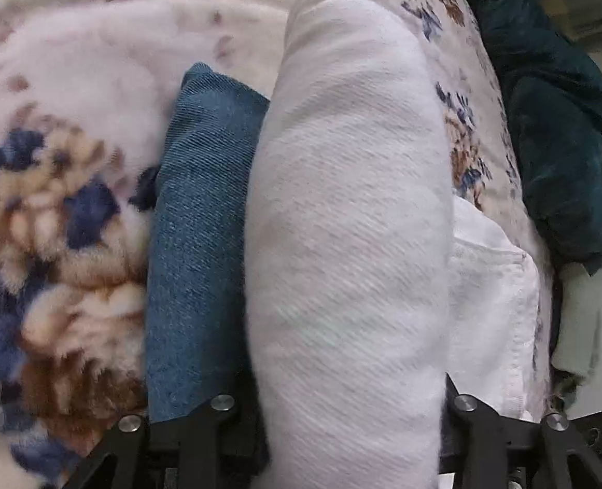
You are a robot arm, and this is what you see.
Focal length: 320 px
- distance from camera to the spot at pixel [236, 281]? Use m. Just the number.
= 0.108
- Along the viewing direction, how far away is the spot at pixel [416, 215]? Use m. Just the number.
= 0.071
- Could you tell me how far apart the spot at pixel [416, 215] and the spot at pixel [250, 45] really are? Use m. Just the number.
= 0.145
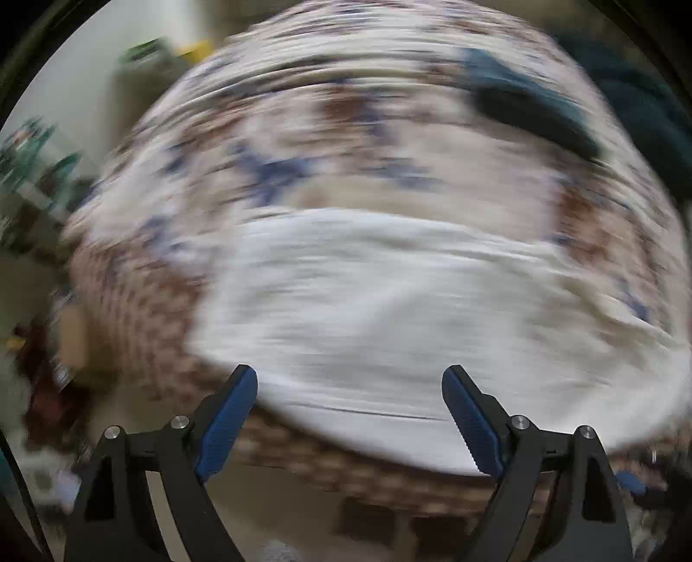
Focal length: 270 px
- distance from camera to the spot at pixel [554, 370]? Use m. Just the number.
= 0.239
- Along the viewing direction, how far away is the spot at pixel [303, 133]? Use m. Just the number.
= 0.350
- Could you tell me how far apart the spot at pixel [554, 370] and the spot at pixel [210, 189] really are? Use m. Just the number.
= 0.532
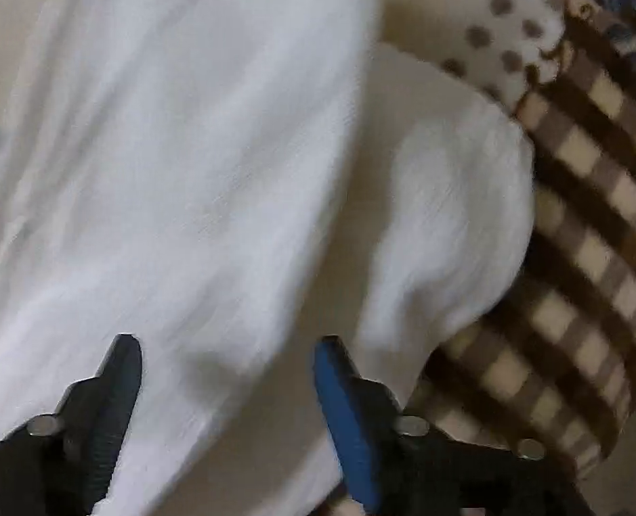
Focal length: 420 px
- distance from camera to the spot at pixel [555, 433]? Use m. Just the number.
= 0.138
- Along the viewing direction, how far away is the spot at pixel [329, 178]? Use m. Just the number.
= 0.123
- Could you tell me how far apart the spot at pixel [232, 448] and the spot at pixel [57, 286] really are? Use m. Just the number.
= 0.102
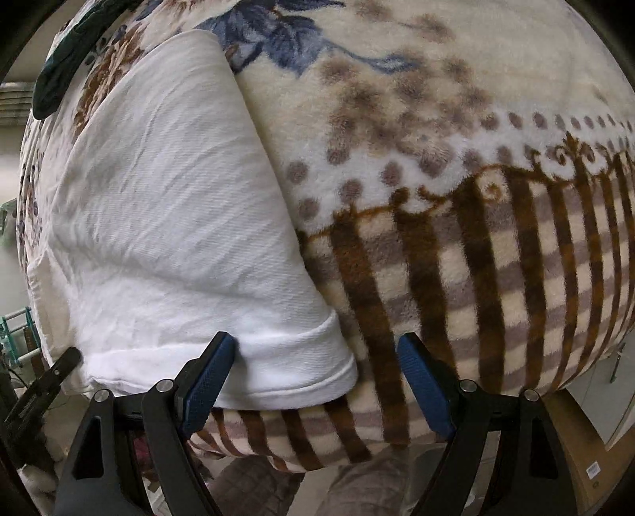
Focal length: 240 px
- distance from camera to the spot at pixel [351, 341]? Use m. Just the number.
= 0.118
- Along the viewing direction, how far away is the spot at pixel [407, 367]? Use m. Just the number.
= 0.099
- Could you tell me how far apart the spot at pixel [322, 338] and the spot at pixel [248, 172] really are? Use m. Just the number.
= 0.078
